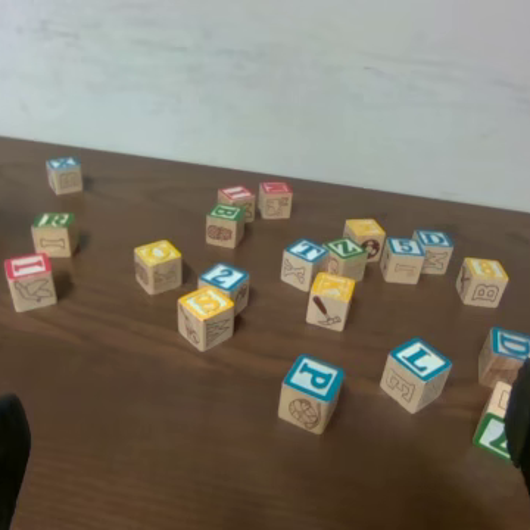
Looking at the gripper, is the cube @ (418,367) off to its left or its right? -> right
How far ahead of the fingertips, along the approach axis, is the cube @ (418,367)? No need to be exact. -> 18 centimeters
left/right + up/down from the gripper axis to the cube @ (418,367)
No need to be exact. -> 10 centimeters to the right, 11 centimeters down
